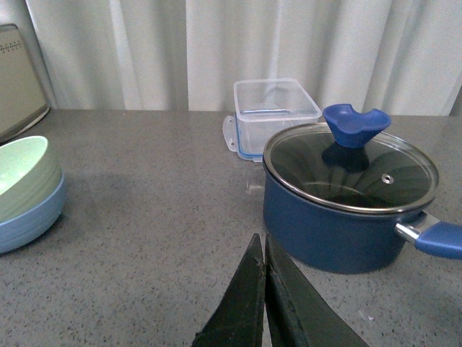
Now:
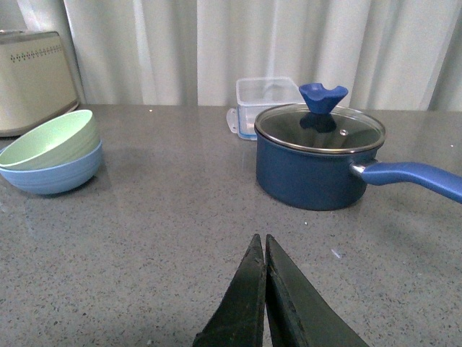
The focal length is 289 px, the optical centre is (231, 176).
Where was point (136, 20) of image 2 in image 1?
[112, 11]
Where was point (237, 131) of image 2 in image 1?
[236, 148]
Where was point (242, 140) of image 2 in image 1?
[242, 161]
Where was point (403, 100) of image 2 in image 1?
[423, 103]
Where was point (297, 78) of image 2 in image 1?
[303, 79]
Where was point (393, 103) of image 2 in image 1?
[412, 107]
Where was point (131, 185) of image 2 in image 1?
[104, 233]
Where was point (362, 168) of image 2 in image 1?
[414, 232]
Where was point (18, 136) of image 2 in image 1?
out of view
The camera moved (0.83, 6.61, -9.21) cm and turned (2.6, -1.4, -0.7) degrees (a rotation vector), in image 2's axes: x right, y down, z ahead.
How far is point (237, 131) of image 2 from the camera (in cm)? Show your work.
In image 1: (236, 148)
Lens distortion: small
Without the rotation = (236, 148) rotated by (-2.6, 1.4, 0.7) degrees = (243, 161)
Parallax in y = 161 - 131 = 30 px
Pixels from centre = 161 - 176 = -15 px
Depth = (focal length * move down - pixels from centre * move ahead) / parallax = (289 * 6.61 - (-15) * (-9.21)) / 30 = (1910.29 - 138.15) / 30 = 1772.14 / 30 = 59.1 cm
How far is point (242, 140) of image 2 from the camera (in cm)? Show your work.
In image 1: (242, 161)
Lens distortion: small
Without the rotation = (242, 161) rotated by (-2.6, 1.4, 0.7) degrees = (249, 174)
Parallax in y = 174 - 140 = 34 px
Pixels from centre = 174 - 176 = -2 px
Depth = (focal length * move down - pixels from centre * move ahead) / parallax = (289 * 6.61 - (-2) * (-9.21)) / 34 = (1910.29 - 18.42) / 34 = 1891.87 / 34 = 55.6 cm
